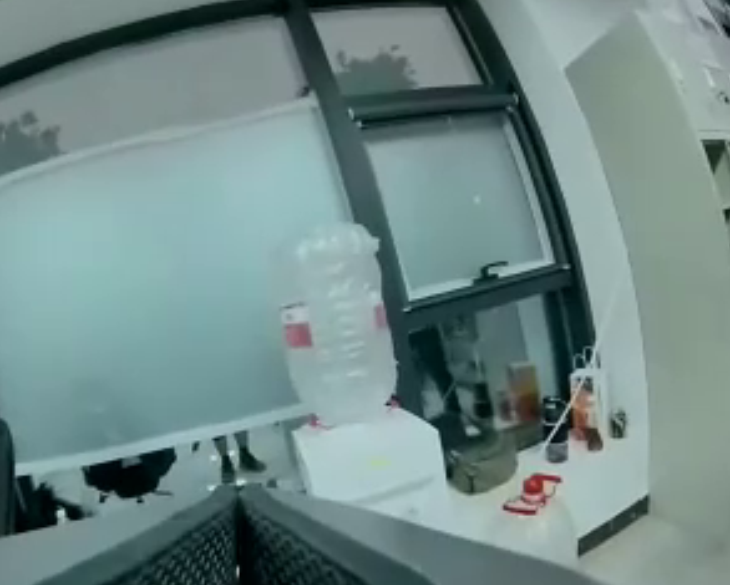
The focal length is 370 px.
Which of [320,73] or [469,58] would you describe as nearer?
[320,73]

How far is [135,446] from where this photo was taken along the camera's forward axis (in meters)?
1.17

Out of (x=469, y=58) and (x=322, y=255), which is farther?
(x=469, y=58)

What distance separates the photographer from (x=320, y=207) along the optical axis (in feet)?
4.88

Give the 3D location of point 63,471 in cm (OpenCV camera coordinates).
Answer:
(-114.3, 73.9, 107.4)

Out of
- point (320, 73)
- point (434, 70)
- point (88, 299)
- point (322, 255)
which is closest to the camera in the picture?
point (322, 255)

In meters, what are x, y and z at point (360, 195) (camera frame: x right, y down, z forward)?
(-0.010, -0.368, 1.440)

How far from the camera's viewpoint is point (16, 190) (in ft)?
3.52

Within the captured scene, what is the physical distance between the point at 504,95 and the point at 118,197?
1.76 meters

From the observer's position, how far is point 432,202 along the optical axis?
162.4cm

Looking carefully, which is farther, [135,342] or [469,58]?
[469,58]

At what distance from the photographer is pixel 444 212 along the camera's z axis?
1.64 metres

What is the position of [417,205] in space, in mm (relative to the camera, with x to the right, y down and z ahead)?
(223, -357, 1600)

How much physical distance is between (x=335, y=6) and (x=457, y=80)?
2.267 ft

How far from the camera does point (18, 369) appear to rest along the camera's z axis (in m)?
1.03

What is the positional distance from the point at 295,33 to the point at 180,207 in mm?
932

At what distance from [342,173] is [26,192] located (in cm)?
131.0

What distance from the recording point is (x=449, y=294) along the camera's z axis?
1545 millimetres

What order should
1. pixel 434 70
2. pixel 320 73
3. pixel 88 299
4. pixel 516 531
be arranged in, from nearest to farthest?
pixel 516 531 → pixel 88 299 → pixel 320 73 → pixel 434 70

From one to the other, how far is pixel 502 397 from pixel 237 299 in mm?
1308

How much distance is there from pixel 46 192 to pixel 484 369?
6.804 ft

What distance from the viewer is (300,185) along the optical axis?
1468 mm

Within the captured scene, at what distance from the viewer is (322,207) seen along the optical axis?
1.49 meters
